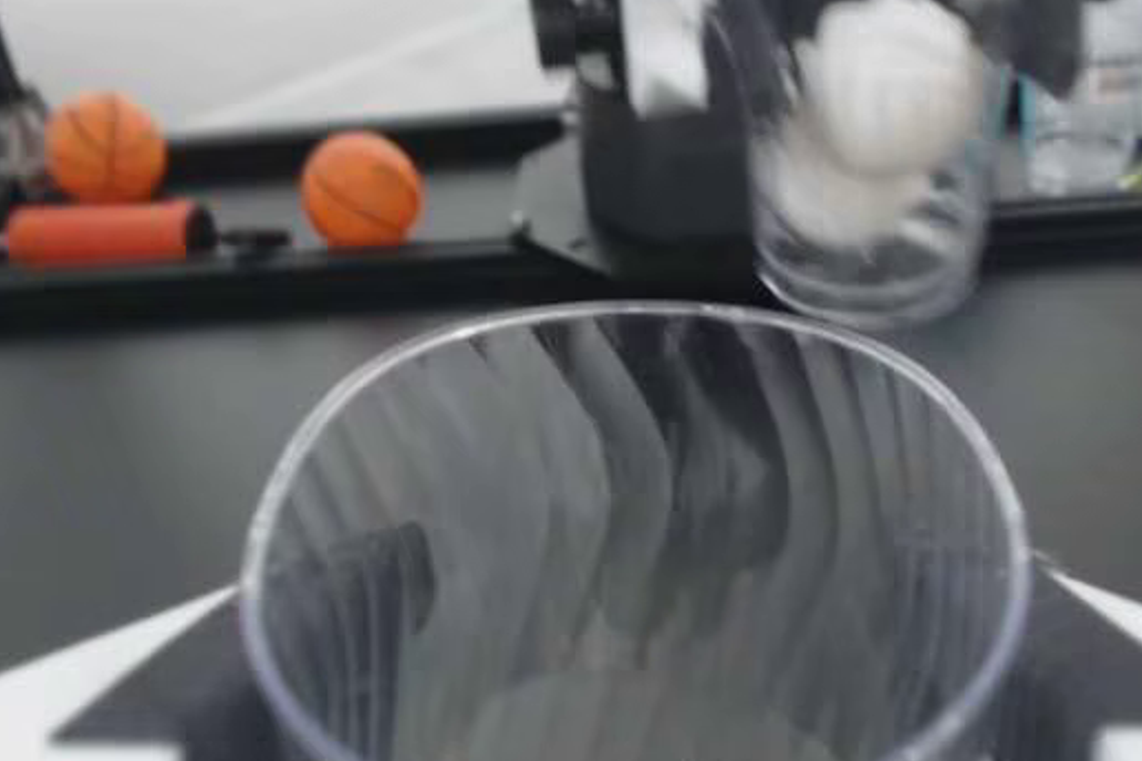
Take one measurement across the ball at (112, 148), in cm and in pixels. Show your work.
Actual size ~ 6.4 cm
Edges: (45, 148), (164, 148)
Apparent size = 164 - 45 = 119 px
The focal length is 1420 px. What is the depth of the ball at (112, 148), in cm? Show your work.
Depth = focal length * actual size / apparent size = 1420 * 6.4 / 119 = 76.4 cm
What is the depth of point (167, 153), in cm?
83.9
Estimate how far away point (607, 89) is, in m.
0.660
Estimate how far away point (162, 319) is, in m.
0.704
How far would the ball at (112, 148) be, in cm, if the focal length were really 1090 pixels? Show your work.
Depth = focal length * actual size / apparent size = 1090 * 6.4 / 119 = 58.6 cm
